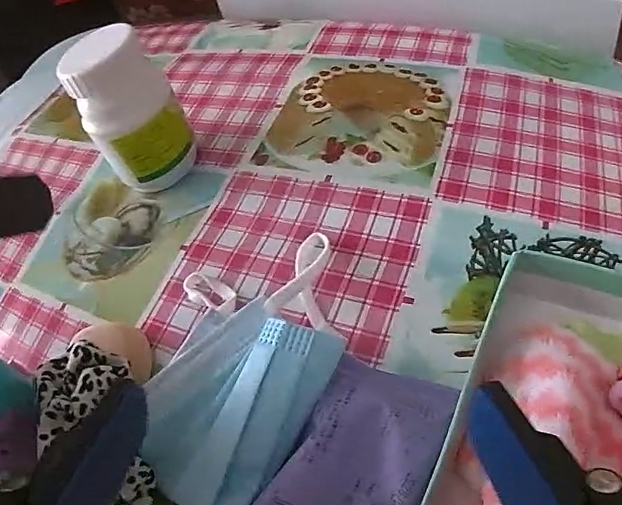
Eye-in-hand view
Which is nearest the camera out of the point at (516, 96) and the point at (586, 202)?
the point at (586, 202)
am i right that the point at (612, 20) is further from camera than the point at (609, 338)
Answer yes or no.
yes
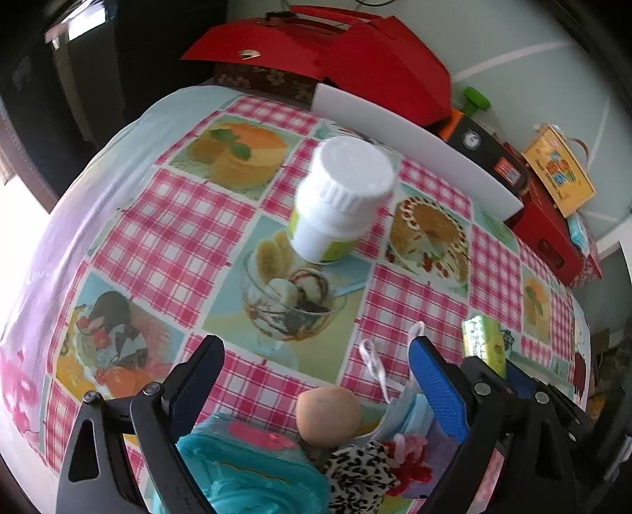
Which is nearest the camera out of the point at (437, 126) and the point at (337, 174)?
the point at (337, 174)
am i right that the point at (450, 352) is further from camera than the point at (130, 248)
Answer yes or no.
yes
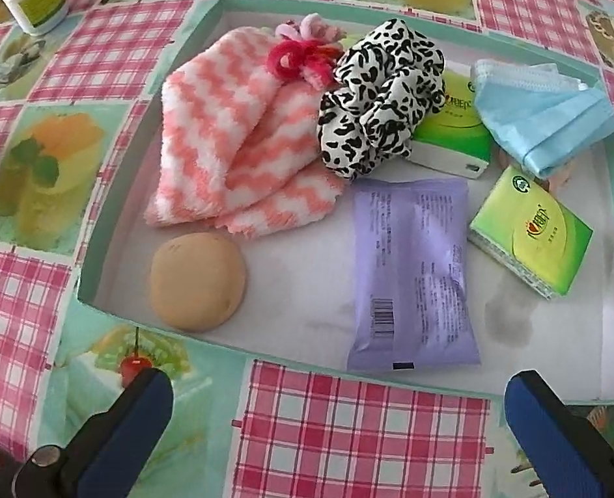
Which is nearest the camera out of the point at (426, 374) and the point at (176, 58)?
the point at (426, 374)
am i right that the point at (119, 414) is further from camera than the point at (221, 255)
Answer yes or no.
no
